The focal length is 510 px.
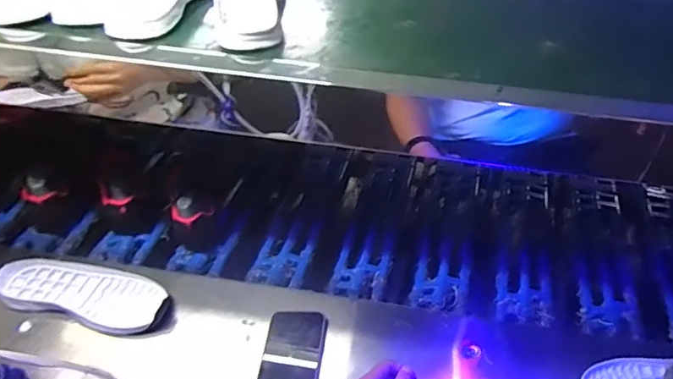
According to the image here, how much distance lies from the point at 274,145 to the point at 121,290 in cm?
43.5

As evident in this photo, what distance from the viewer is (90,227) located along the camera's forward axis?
1.100m

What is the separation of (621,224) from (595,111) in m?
0.493

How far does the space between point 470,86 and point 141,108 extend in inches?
36.36

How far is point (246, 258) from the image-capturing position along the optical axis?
3.254 ft

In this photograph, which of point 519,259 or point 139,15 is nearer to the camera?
point 139,15

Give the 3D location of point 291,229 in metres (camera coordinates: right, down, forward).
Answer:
(-0.083, 0.081, 1.026)

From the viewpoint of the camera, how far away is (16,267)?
0.913 meters

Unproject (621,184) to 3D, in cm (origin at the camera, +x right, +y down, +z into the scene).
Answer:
(61.9, -1.4, 103.5)

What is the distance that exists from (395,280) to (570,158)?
0.549m

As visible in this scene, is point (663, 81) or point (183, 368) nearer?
point (183, 368)

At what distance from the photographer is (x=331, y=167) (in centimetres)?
116.9

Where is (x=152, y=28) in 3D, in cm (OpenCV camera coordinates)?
(-24.6, -21.8, 78.8)

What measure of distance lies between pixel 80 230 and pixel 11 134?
1.002 ft

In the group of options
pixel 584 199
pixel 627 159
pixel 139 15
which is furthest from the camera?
pixel 627 159

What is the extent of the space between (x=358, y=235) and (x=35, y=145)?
764 millimetres

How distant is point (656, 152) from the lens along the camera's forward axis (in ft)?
3.665

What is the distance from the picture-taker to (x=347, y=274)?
0.908 m

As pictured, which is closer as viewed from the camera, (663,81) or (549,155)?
(663,81)

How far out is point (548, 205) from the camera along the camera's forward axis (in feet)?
3.405

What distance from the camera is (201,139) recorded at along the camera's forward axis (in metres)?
1.351

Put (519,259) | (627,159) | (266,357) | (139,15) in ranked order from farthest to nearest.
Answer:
1. (627,159)
2. (519,259)
3. (139,15)
4. (266,357)

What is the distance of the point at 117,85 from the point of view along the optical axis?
41.10 inches
